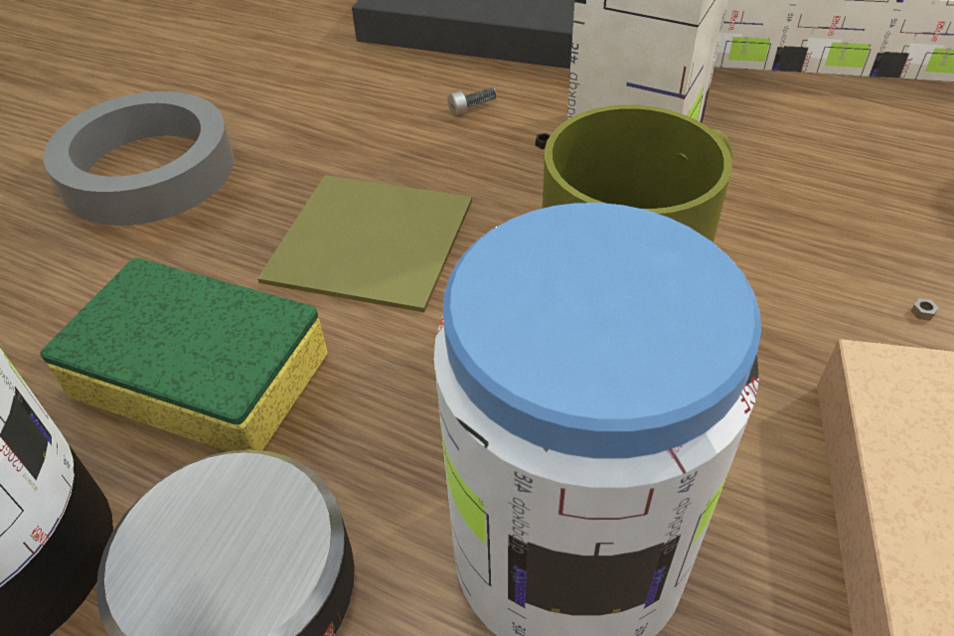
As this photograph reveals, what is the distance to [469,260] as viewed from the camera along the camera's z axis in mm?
213

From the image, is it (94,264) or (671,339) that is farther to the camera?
(94,264)

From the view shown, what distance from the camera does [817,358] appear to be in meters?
0.369

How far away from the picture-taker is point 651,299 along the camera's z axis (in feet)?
0.660

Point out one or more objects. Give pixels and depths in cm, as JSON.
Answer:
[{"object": "bolt", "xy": [468, 100], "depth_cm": 51.2}, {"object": "sponge", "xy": [189, 355], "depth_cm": 33.8}]

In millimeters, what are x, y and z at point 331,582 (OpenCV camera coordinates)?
(-49, 90, 267)

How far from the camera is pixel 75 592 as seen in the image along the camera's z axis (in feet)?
0.958

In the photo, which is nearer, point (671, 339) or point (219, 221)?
point (671, 339)

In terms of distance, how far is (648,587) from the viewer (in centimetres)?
23.5

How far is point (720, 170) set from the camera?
30.9 cm

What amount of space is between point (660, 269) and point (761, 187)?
11.12 inches

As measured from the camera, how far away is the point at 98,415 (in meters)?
0.358

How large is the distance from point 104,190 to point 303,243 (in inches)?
4.50

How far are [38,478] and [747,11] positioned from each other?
1.592ft

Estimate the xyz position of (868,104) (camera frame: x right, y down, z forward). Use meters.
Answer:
(0.255, -0.139, 0.513)

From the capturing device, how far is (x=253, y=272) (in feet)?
1.378

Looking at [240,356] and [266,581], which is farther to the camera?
[240,356]

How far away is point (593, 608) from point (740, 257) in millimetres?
240
